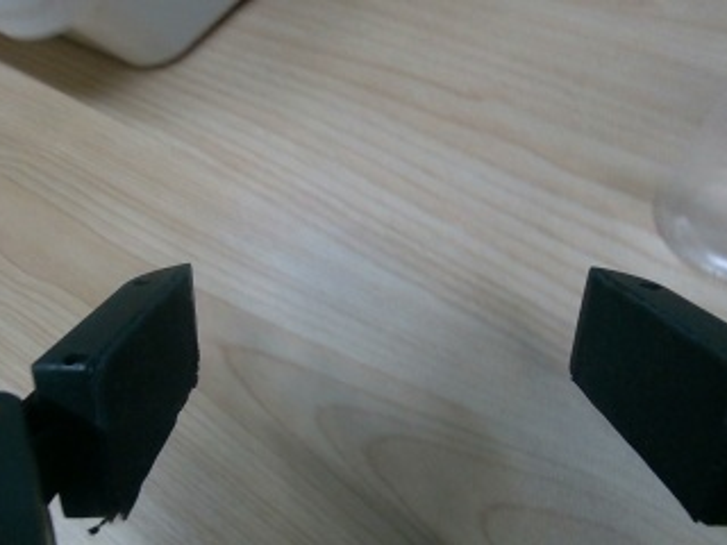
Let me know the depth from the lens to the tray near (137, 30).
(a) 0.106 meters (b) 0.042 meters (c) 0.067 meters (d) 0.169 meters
d
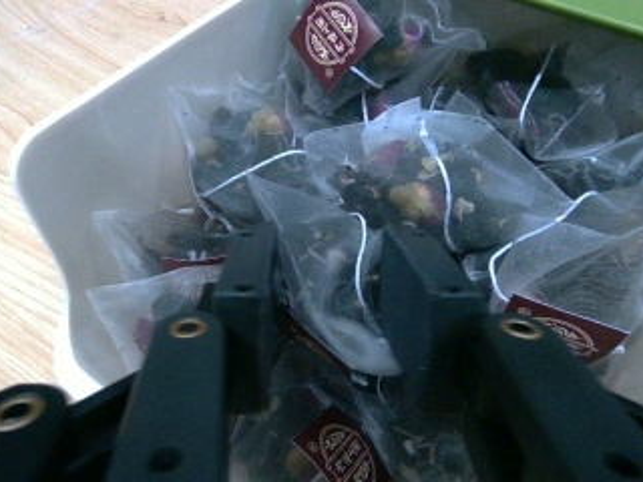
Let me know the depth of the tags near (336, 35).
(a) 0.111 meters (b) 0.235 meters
a
